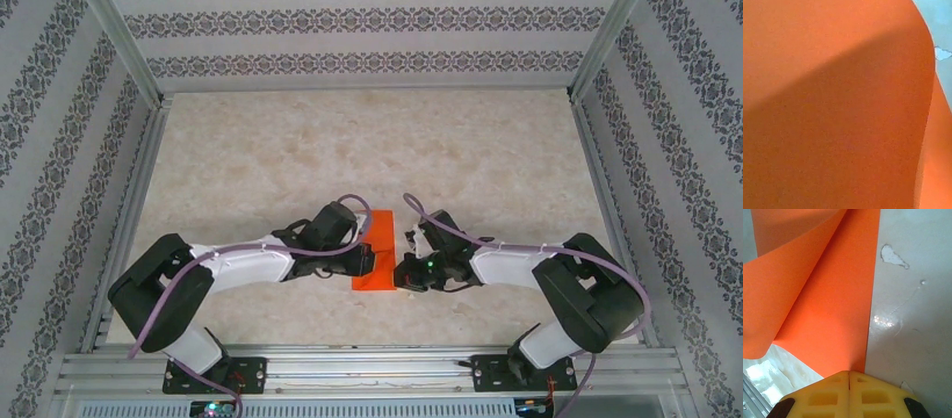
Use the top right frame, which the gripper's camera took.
The estimated depth of the surface at column 752, row 125 from the camera is 5 inches.
Weighing the surface at column 795, row 174 against the surface at column 948, row 194 for camera distance, the nearer is the surface at column 795, row 174.
The 3D distance between the sheet at column 760, row 63 and the surface at column 902, row 137 comes to 2 inches.
The sheet at column 760, row 63 lies at roughly 5 inches from the camera.
From the lens, the surface at column 902, row 137 is about 5 inches away.
From the surface at column 945, row 45 to the surface at column 795, row 174 it is 3 inches.
